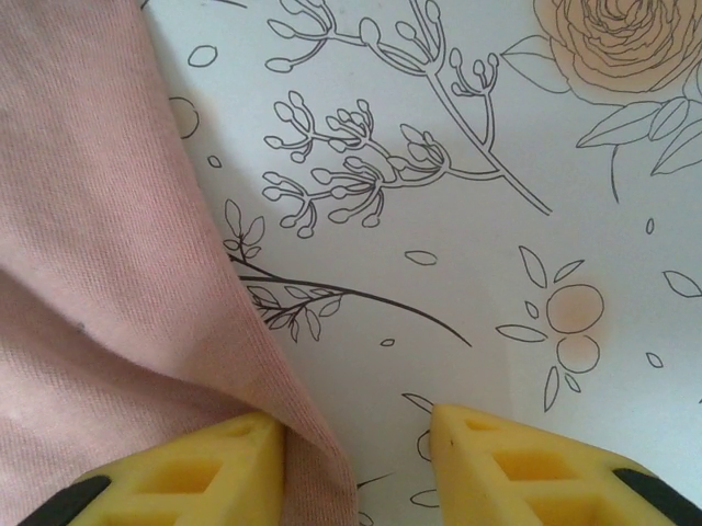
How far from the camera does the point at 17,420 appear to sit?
8.8 cm

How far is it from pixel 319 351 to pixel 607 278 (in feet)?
0.210

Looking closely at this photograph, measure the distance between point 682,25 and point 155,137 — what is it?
11.2 centimetres

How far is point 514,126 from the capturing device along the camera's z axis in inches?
3.52

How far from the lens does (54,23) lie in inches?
3.40

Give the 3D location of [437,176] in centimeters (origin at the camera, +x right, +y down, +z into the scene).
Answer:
(1.7, -1.8, 9.0)

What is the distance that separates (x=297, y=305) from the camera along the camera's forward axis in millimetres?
91

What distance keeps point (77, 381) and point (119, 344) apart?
0.036 ft

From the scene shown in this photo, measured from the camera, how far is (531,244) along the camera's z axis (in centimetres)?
9.1

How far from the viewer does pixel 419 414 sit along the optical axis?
0.093 metres

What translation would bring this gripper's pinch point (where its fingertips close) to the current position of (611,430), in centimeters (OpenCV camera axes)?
(5.6, 0.2, 0.1)

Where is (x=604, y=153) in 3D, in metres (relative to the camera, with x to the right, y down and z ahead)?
(0.053, -0.023, 0.090)

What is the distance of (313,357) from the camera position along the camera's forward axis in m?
0.092

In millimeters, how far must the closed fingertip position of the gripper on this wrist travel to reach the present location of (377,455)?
8

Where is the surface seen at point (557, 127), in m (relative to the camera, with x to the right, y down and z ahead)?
(0.043, -0.029, 0.090)

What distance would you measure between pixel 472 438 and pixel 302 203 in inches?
2.19

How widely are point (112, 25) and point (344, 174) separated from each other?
0.056m

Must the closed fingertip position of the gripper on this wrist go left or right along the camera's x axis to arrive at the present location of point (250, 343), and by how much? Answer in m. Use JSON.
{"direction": "left", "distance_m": 0.022}

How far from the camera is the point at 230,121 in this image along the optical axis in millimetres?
89

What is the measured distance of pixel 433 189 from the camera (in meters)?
0.090

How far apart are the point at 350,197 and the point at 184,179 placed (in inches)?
1.37
